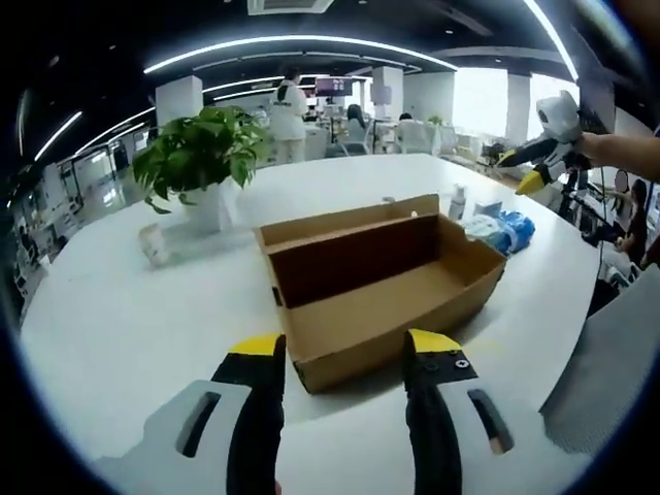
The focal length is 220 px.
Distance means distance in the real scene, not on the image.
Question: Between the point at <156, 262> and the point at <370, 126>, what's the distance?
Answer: ~10.7 ft

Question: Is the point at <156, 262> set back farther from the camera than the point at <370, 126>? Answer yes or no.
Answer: No

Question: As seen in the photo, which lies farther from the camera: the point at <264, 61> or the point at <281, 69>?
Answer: The point at <281, 69>

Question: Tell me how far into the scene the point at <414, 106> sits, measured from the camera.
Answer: ~18.3 ft

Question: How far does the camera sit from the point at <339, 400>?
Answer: ~0.6 ft

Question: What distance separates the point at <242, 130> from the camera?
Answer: ~1.5 ft

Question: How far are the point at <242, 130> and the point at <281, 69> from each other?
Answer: ~21.1 ft

